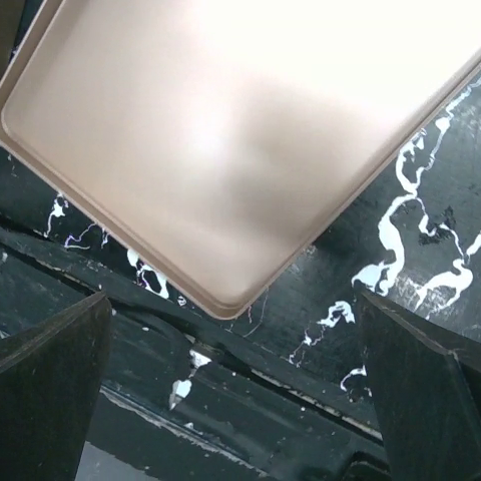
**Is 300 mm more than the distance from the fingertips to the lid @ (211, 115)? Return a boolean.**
true

